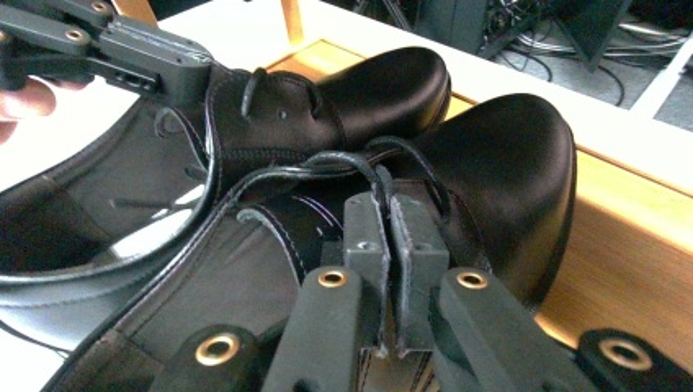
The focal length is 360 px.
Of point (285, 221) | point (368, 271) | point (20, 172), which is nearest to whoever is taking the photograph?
point (368, 271)

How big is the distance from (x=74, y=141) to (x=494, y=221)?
36.4 centimetres

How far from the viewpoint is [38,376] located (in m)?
0.188

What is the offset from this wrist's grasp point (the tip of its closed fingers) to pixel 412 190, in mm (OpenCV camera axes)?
(14, -8, 8)

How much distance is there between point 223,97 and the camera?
5.44 inches

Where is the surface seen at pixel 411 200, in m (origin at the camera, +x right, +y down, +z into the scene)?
(0.018, 0.001, 0.096)

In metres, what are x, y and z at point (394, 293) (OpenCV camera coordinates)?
(0.011, 0.022, 0.081)

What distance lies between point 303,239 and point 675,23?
2.203 meters

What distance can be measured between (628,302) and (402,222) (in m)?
0.171

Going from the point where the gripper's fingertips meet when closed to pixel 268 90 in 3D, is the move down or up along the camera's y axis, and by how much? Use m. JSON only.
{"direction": "up", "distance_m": 0.054}

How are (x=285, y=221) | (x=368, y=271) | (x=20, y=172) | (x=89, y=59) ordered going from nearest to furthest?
(x=368, y=271)
(x=285, y=221)
(x=89, y=59)
(x=20, y=172)

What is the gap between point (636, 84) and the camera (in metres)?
1.461

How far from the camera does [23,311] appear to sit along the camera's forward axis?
108mm

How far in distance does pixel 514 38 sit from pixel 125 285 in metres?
1.805

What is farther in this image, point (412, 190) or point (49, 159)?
point (49, 159)

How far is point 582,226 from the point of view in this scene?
0.213 metres

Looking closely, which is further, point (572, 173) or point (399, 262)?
point (572, 173)

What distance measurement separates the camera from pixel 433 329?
75 mm

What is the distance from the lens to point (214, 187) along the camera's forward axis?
0.123 m

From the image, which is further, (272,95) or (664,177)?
(664,177)

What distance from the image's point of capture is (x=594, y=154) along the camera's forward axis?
25.0 cm

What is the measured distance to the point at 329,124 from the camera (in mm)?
179

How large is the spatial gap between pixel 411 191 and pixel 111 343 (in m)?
0.096

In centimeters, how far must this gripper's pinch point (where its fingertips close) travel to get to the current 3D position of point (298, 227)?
2.7

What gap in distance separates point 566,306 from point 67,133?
0.422m

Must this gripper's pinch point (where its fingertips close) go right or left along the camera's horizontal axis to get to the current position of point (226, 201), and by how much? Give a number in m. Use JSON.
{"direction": "left", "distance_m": 0.049}

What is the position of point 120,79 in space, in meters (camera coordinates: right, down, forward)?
(-0.092, -0.047, 0.143)
